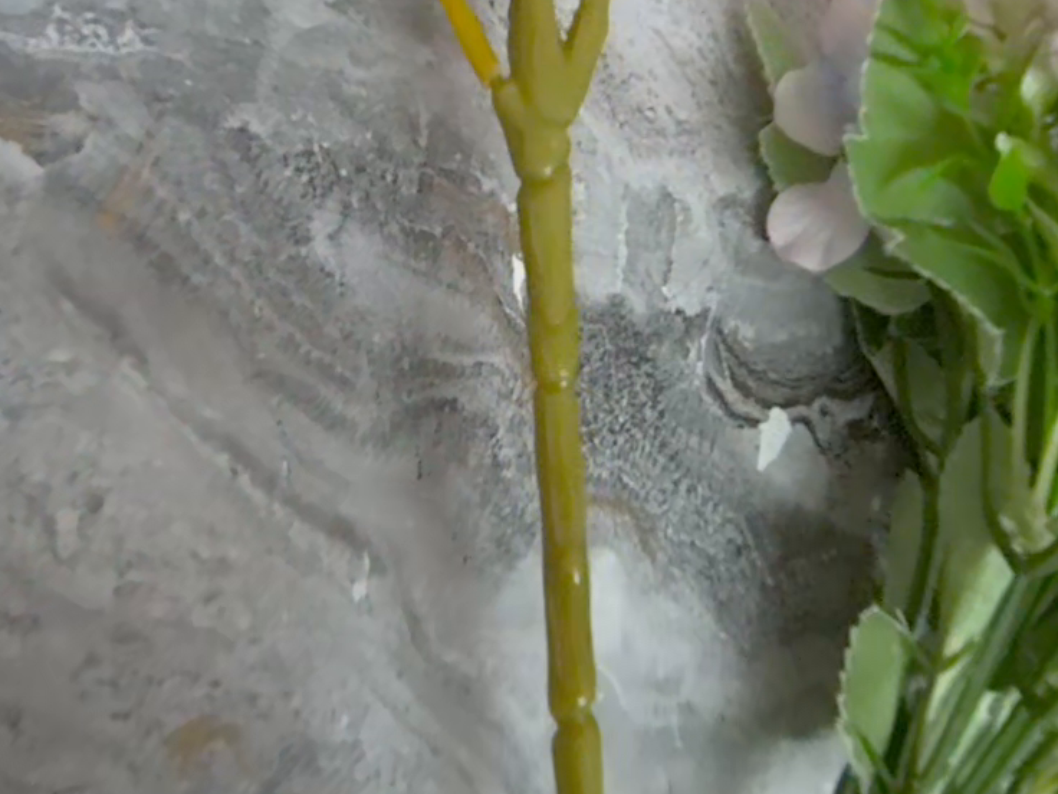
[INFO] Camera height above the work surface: 13.6 centimeters
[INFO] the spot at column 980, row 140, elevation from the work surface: 4.9 centimeters
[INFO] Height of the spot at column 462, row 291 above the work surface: 0.0 centimeters
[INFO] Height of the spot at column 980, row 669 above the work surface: 3.7 centimeters
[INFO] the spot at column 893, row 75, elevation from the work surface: 4.1 centimeters
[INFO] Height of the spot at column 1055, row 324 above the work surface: 5.4 centimeters
